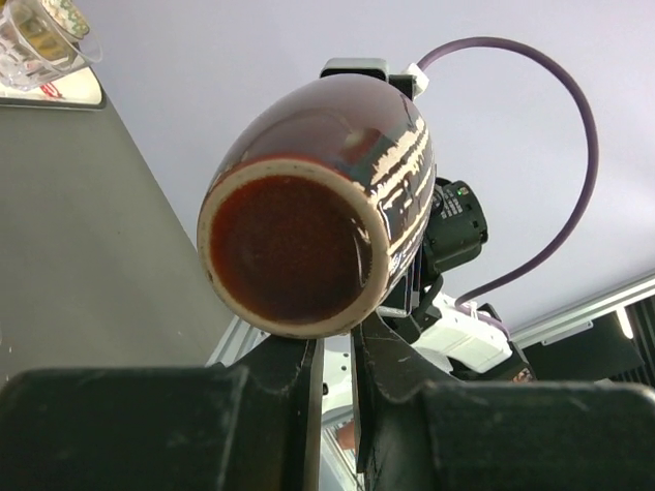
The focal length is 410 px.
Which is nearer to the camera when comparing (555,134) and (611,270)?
(555,134)

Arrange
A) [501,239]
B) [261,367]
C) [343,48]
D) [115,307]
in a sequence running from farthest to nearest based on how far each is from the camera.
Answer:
[501,239] → [343,48] → [115,307] → [261,367]

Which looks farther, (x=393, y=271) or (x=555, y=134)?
(x=555, y=134)

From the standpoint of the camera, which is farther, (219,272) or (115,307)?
(115,307)

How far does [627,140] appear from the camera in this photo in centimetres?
68.8

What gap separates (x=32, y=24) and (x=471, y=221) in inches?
19.47

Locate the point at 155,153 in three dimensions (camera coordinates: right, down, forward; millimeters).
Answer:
(-301, -162, 712)

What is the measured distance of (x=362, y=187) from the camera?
0.266ft

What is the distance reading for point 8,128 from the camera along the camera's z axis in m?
0.41

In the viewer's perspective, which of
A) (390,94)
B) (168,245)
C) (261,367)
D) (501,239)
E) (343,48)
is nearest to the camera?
(261,367)

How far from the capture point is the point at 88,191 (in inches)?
19.16

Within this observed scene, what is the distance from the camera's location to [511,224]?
737 millimetres

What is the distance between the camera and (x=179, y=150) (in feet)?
2.33

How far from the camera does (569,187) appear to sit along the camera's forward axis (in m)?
0.71

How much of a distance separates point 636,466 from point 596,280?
90.2 cm

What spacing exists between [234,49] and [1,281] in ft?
1.65

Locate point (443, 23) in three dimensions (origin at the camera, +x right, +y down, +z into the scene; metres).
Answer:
(0.188, -0.361, 0.647)

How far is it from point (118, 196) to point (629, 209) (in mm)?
854

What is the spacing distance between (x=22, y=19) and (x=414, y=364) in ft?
1.79

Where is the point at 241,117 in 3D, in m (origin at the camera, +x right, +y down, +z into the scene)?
(-0.147, -0.221, 0.696)

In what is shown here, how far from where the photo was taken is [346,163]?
0.268 ft

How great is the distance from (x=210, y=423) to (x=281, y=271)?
6.0 centimetres

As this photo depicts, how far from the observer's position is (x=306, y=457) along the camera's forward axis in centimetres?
7.2
